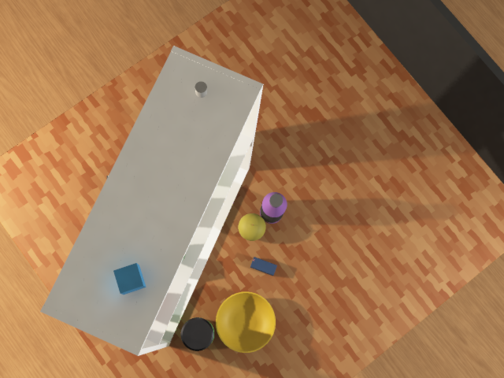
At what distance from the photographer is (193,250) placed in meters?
1.326

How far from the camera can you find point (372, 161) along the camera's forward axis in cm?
169.2

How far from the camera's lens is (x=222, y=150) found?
107.4 cm

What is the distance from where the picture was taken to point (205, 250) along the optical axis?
1615mm

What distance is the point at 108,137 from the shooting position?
5.494ft

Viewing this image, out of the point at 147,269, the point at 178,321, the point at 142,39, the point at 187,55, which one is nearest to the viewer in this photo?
the point at 147,269

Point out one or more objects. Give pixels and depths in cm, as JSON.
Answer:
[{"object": "can", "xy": [197, 334], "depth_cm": 147.6}, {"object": "bowl", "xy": [246, 322], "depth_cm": 159.0}]

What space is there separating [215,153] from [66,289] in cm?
31.5

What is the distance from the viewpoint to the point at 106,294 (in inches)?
40.08

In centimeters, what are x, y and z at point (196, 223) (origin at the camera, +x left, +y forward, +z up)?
(8.8, 104.7, -5.4)

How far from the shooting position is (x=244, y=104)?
109.2cm

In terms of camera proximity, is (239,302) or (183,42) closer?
(239,302)

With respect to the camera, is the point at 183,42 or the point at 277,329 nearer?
the point at 277,329

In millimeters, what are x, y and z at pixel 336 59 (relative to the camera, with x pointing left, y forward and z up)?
(-224, 1746, 343)

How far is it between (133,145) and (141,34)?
1.622m

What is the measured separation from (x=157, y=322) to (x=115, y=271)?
0.334m

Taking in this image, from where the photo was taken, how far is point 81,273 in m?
1.023

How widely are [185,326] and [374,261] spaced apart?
49.7 centimetres
